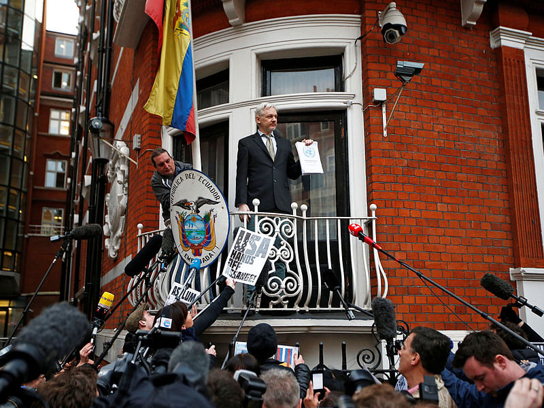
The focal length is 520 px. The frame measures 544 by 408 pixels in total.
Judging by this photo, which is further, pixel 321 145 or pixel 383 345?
pixel 321 145

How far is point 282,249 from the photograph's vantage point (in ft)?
18.3

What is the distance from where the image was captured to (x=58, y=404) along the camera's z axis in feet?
9.01

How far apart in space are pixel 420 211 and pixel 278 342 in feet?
7.28

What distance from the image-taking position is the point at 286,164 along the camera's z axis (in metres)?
6.19

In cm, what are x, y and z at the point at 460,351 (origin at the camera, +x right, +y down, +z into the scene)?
(105, 82, 291)

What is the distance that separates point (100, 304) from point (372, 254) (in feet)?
10.1

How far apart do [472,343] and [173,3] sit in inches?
217

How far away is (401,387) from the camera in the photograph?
3561 mm

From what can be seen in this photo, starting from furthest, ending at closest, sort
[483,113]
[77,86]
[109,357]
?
[77,86] → [109,357] → [483,113]

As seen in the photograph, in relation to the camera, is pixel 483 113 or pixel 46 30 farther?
pixel 46 30

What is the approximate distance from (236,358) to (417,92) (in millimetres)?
4327

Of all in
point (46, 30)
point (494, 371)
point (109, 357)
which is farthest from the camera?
point (46, 30)

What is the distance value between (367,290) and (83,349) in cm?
292

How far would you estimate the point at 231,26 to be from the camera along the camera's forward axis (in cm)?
699

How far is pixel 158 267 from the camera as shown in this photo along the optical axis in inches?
249

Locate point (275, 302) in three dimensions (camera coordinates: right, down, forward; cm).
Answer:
(3, 102, 544)

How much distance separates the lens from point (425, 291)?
5.84 meters

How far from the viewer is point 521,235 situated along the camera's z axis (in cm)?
628

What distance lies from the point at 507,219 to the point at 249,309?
3428mm

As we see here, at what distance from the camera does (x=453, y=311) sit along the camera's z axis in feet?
18.8

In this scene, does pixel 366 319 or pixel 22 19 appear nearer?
pixel 366 319

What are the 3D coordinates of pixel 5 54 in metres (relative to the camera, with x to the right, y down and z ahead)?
(-16.49, -9.26, 32.28)
